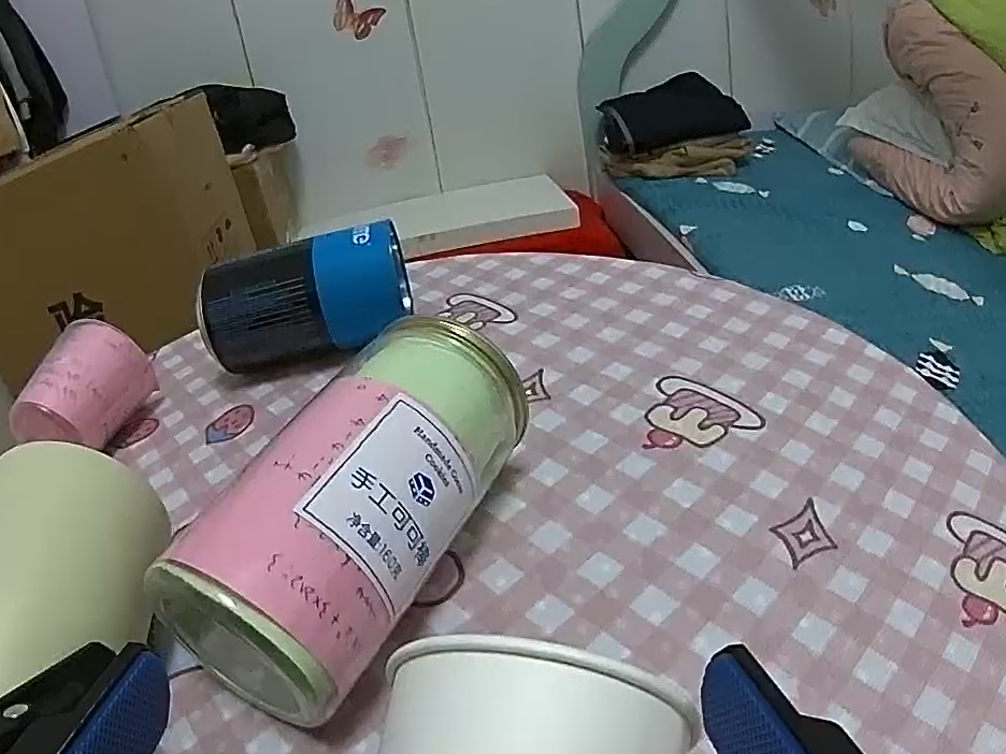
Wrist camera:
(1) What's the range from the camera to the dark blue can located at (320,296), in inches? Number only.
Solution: 12.8
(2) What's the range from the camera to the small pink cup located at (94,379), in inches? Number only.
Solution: 12.6
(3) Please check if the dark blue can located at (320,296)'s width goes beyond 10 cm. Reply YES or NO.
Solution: NO
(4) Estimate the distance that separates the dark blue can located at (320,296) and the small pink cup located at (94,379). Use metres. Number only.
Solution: 0.130
